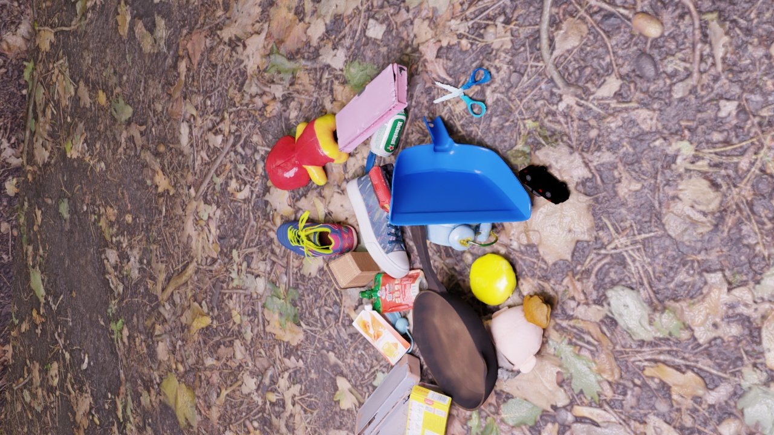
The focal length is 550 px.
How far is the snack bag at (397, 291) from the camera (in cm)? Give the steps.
Edge pixels: (359, 295), (426, 287)
True size ≈ 13.8 cm
Apparent size = √((426 − 359)² + (295 − 287)²) = 67 px
Distance = focal length × true size ÷ apparent size = 550 × 13.8 ÷ 67 = 113.3 cm
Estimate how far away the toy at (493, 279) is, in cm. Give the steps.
Edge pixels: (492, 253), (492, 305)
True size ≈ 9.5 cm
Apparent size = 305 − 253 = 52 px
Distance = focal length × true size ÷ apparent size = 550 × 9.5 ÷ 52 = 100.5 cm
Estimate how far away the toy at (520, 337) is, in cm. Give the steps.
Edge pixels: (526, 295), (526, 373)
True size ≈ 13.6 cm
Apparent size = 373 − 295 = 78 px
Distance = focal length × true size ÷ apparent size = 550 × 13.6 ÷ 78 = 95.9 cm
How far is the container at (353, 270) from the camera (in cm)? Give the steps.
Edge pixels: (333, 281), (373, 260)
True size ≈ 9.6 cm
Apparent size = √((373 − 333)² + (281 − 260)²) = 45 px
Distance = focal length × true size ÷ apparent size = 550 × 9.6 ÷ 45 = 117.3 cm
